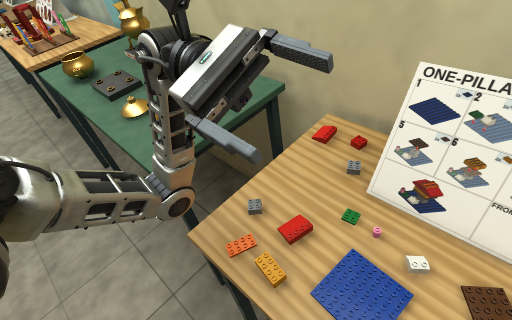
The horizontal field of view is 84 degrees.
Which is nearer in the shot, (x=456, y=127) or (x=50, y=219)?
(x=50, y=219)

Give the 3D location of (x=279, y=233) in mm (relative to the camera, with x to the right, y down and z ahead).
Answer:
(52, 164, 633)

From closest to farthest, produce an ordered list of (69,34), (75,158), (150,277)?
1. (150,277)
2. (69,34)
3. (75,158)

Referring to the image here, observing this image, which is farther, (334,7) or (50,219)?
(334,7)

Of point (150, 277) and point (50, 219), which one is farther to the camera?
point (150, 277)

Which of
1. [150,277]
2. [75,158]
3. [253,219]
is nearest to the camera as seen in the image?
[253,219]

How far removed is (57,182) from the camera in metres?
0.38

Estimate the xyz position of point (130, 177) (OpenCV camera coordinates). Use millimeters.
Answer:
(-226, 32, 511)

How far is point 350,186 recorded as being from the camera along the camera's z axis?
0.70 m

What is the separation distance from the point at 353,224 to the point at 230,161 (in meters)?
1.29

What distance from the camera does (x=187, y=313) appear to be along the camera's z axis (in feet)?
4.11

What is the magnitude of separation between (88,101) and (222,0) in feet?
2.10

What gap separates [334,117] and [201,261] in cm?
98.0

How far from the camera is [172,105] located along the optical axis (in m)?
0.42

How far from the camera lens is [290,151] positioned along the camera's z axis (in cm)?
81.9

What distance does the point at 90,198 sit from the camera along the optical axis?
398mm

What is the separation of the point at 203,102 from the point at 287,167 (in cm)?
50.6

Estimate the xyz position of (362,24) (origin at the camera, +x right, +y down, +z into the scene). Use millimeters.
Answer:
(271, -344, 720)

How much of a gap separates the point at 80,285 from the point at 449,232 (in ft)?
5.28

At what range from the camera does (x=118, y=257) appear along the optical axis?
1510 mm

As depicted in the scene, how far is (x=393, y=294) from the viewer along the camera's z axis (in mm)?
504

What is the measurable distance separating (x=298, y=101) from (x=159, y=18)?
889 mm

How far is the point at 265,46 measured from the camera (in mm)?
334
